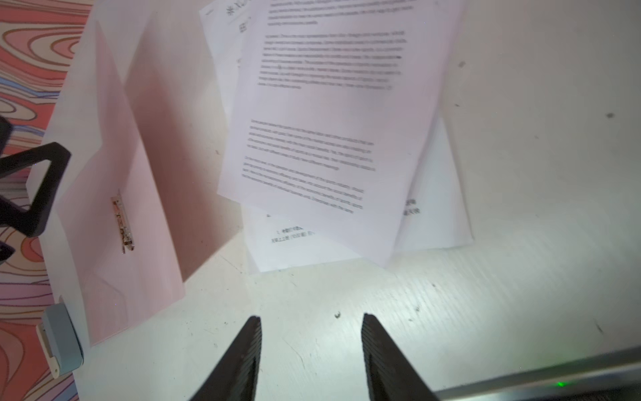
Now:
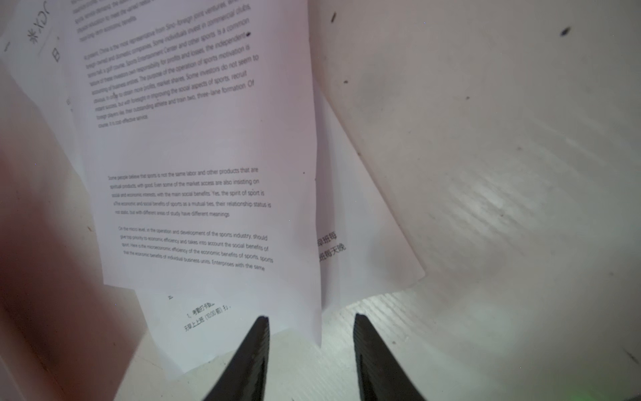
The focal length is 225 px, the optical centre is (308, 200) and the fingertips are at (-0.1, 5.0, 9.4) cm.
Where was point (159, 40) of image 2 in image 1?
[329, 42]
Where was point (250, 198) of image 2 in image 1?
[359, 162]
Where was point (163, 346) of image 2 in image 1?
[251, 249]
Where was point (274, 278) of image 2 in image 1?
[360, 221]
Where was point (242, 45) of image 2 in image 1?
[391, 62]
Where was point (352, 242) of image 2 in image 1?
[426, 209]
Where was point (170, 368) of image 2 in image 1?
[250, 266]
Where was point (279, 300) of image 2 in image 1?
[360, 237]
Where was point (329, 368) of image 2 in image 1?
[378, 294]
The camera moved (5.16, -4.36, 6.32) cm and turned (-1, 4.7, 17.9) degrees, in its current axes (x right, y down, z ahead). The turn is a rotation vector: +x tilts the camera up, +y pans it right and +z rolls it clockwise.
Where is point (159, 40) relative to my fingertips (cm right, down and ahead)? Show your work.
In image 1: (329, 42)
Lens distortion: small
Corrected for the turn = (329, 42) rotated by (1, -4.7, -17.9) degrees = (260, 39)
Parallax in x = 260 - 159 = 101 px
Pixels from centre = 260 - 308 = -48 px
Depth = (focal length * move right - pixels from centre * move ahead) / parallax = (225 * 5.16 - (-48) * 6.32) / 101 = (1161 - (-303.36)) / 101 = 1464.36 / 101 = 14.5 cm
Right of the camera: about -9.6 cm
Down from the camera: about -9.7 cm
Offset = (right, down, depth) - fingertips = (-9.6, -9.7, 14.5) - (-0.1, 5.0, 9.4) = (-9.5, -14.7, 5.1) cm
Between the fingers? no
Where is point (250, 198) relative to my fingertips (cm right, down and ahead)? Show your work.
In image 1: (359, 162)
Lens distortion: small
Corrected for the turn = (359, 162) rotated by (1, -4.7, -17.9) degrees = (326, 148)
Parallax in x = 326 - 250 = 76 px
Pixels from centre = 326 - 308 = 18 px
Depth = (focal length * move right - pixels from centre * move ahead) / parallax = (225 * 5.16 - 18 * 6.32) / 76 = (1161 - 113.76) / 76 = 1047.24 / 76 = 13.8 cm
Right of the camera = (x - centre x) * depth / focal length = (250 - 308) * 13.8 / 225 = -3.6 cm
Down from the camera = (y - centre y) * depth / focal length = (198 - 200) * 13.8 / 225 = -0.1 cm
Offset = (right, down, depth) - fingertips = (-3.6, -0.1, 13.8) - (-0.1, 5.0, 9.4) = (-3.5, -5.1, 4.4) cm
Between the fingers? no
